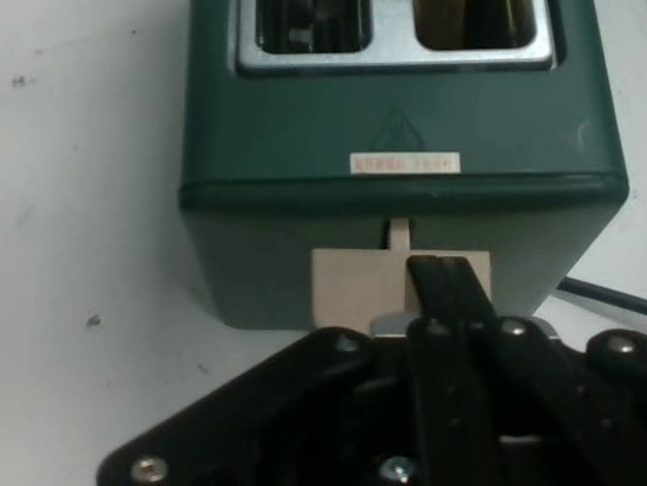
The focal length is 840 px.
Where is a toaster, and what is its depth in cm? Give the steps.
Position in the image: (397, 167)
Edges: (188, 73), (605, 73)
Size in the image = 605 − 188 = 417 px
Actual size ≈ 12.3 cm
Depth = focal length × actual size ÷ size in the image = 840 × 12.3 ÷ 417 = 24.8 cm
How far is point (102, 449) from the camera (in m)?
0.356
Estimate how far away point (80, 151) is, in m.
0.420
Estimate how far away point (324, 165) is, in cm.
23.4
